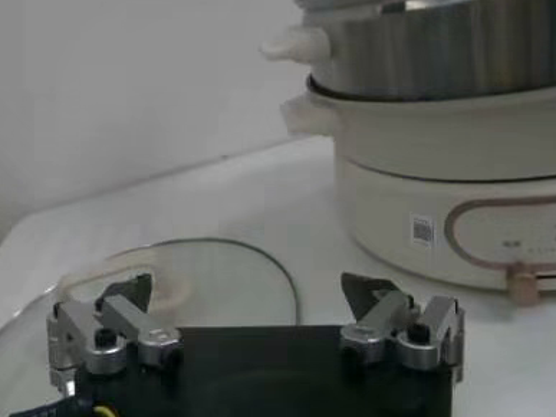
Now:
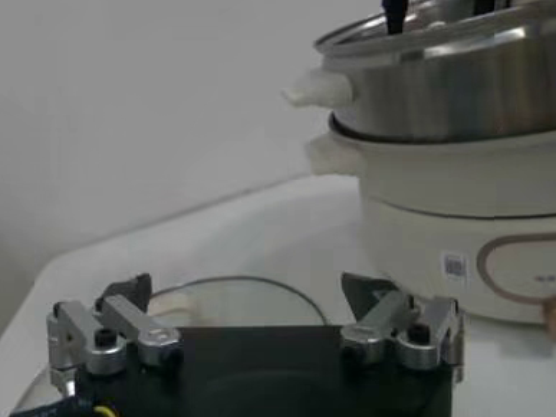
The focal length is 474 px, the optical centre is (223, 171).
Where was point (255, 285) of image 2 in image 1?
[224, 247]
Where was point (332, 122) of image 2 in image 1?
[310, 83]
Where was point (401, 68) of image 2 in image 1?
[381, 21]
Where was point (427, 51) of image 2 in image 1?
[408, 3]
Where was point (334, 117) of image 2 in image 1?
[311, 77]
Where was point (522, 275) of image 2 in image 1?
[489, 240]
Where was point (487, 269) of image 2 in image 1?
[454, 234]
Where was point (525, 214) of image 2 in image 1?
[496, 178]
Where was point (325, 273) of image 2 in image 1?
[295, 238]
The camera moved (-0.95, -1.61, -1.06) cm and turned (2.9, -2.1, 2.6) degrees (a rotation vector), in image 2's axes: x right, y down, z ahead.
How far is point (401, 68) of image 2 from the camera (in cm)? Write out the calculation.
In image 1: (381, 21)
Lens distortion: small
With the camera's turn undone = (381, 21) rotated by (-2.9, 2.1, -2.6) degrees = (392, 38)
Shift in y = 38 - 68 = -30 px
Pixels from centre = 38 - 171 = -133 px
Depth = (focal length × move down - pixels from centre × move ahead) / shift = (474 × (-1.61) - (-133) × (-1.06)) / (-30) = (-763.14 - 140.98) / (-30) = -904.12 / (-30) = 30.1 cm
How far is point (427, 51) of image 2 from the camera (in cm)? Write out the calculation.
In image 1: (408, 3)
Lens distortion: small
With the camera's turn undone = (408, 3) rotated by (-2.9, 2.1, -2.6) degrees = (418, 19)
Shift in y = 19 - 51 = -32 px
Pixels from centre = 19 - 171 = -152 px
Depth = (focal length × move down - pixels from centre × move ahead) / shift = (474 × (-1.61) - (-152) × (-1.06)) / (-32) = (-763.14 - 161.12) / (-32) = -924.26 / (-32) = 28.9 cm
